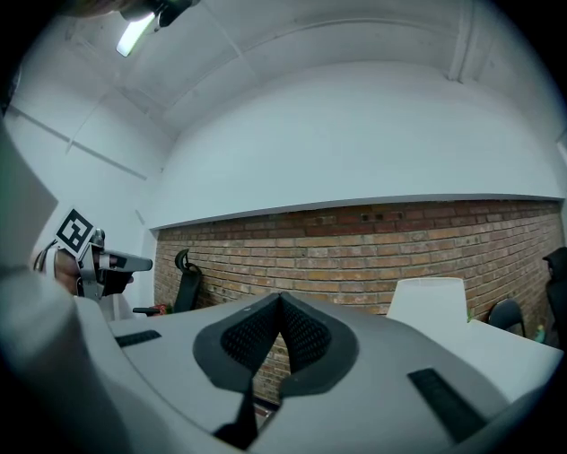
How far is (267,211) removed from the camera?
0.771 meters

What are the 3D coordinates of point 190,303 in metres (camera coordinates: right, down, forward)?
(-0.601, 0.499, 0.712)

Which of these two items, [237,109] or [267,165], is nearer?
[267,165]

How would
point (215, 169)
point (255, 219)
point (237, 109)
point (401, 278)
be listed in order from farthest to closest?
1. point (237, 109)
2. point (215, 169)
3. point (255, 219)
4. point (401, 278)

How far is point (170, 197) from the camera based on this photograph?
127.2cm

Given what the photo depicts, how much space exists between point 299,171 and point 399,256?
0.683 metres

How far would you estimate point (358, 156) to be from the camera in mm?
604

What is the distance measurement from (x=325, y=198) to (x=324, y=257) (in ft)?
1.010

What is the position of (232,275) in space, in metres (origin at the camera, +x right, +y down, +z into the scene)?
(-0.353, 0.336, 0.889)

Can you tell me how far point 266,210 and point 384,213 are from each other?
646 millimetres

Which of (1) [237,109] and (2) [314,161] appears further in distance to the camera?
(1) [237,109]

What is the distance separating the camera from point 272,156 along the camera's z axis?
2.653 ft

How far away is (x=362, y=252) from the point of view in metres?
0.633

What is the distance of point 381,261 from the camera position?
0.585m

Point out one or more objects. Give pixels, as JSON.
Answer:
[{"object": "shade", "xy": [430, 308]}]

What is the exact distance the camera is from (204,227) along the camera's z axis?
1117mm

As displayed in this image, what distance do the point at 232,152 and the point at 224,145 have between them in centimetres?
20.0

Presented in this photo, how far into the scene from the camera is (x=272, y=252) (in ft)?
2.681
